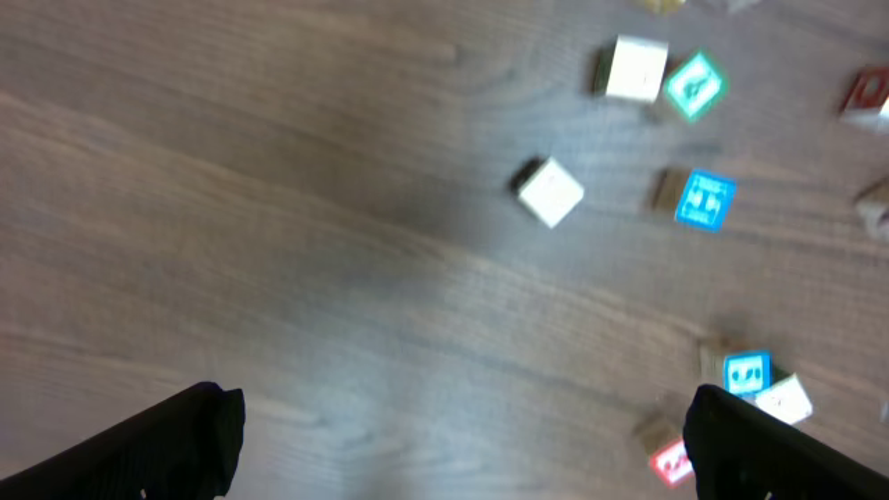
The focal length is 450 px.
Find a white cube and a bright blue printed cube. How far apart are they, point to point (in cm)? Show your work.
White cube: at (550, 192), depth ≈ 27.6 cm
Bright blue printed cube: at (704, 202), depth ≈ 27.6 cm
Gap across the image ≈ 9.5 cm
Depth gap = 27.6 - 27.6 = 0.0 cm
Distance = sqrt(gap across the image^2 + depth gap^2) = sqrt(9.5^2 + 0.0^2) = 9.5 cm
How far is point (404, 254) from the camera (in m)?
0.317
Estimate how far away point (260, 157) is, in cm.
30.2
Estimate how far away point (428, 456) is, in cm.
35.5
